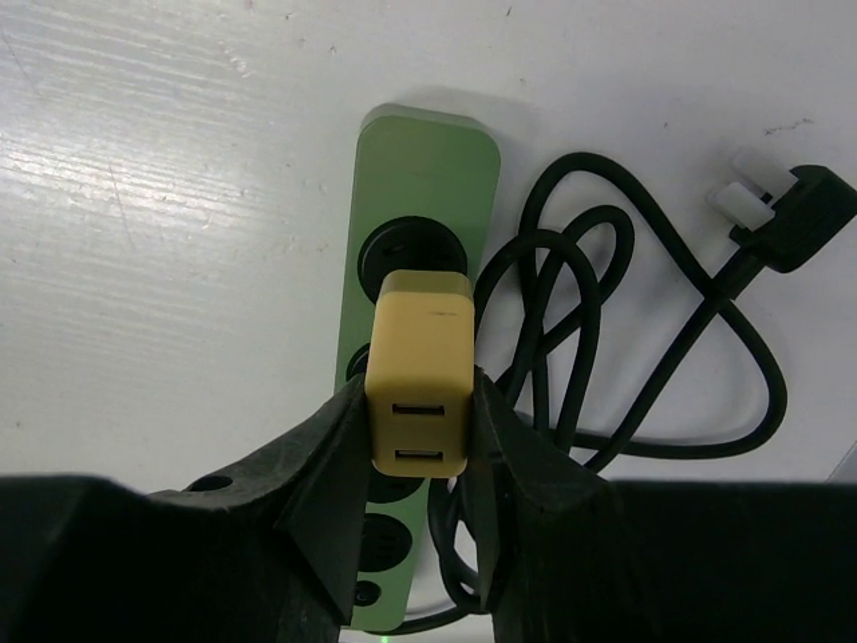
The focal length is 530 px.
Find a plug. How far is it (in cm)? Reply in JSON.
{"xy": [808, 204], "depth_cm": 17.5}
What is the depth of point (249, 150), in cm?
18.5
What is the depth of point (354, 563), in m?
0.102
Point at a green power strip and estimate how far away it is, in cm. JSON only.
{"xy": [426, 164], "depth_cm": 16.5}
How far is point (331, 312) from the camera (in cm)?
21.6
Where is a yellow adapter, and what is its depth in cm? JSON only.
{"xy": [421, 354], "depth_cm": 12.4}
